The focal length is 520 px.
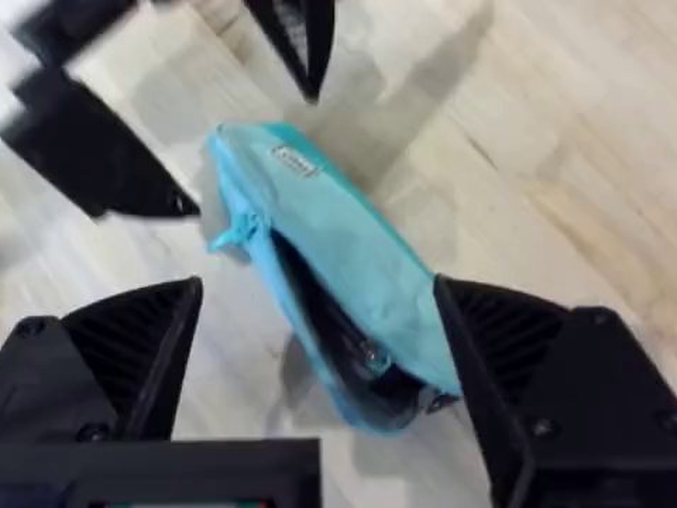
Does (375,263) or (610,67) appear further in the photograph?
(610,67)

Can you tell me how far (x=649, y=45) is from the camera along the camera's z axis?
1.190 feet

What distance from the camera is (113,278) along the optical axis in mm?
405

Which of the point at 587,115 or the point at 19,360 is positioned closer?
the point at 19,360

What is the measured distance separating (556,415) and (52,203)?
0.420 m

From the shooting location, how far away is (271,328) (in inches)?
15.02

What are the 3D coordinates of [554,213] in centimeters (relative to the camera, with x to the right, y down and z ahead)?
(14.7, -2.8, 36.0)

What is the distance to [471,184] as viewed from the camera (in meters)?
0.371

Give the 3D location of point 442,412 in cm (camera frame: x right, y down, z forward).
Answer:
(7.0, 10.8, 35.8)

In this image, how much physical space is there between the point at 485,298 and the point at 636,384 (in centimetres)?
5.1

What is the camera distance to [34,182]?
1.398 ft

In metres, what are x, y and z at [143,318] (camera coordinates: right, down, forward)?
(-0.066, 0.022, 0.170)

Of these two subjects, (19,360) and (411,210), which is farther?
(411,210)

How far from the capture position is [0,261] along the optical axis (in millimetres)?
423

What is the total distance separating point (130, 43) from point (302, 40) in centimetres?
22.5

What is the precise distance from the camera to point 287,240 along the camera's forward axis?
31.1 cm

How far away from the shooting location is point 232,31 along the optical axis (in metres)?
0.413

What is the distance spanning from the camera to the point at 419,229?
0.373 metres

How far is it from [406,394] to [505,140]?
0.190m

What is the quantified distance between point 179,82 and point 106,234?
0.453 ft

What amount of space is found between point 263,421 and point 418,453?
11.2cm

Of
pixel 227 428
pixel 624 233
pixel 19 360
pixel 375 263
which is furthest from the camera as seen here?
pixel 227 428

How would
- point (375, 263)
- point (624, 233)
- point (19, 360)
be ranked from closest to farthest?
point (19, 360), point (375, 263), point (624, 233)
